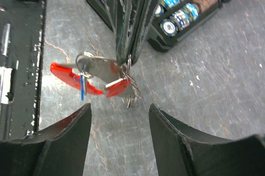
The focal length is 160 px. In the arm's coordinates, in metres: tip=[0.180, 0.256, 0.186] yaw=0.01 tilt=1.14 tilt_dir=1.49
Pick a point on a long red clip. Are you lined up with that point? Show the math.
Long red clip: pixel (65, 75)
Going straight down, the gripper lands at: (103, 117)
Gap right in the image ≈ -0.054 m
Gap up in the image ≈ 0.034 m
Image right, in the arm's axes = (cos(yaw), sin(yaw)) = (cos(0.01), sin(0.01)) = (1.000, 0.010)
Image up, in the arm's axes = (-sin(yaw), cos(yaw)) = (-0.010, 1.000)
Move = gap right · image right + gap up · image up = -0.054 · (1.000, 0.010) + 0.034 · (-0.010, 1.000) = (-0.054, 0.033) m
Goal = tip + move = (0.180, 0.256) + (-0.054, 0.033) = (0.126, 0.289) m
Length of the move = √((-0.054)² + 0.033²) = 0.063 m
Lined up (within 0.02 m)? 0.063 ≥ 0.02, so no
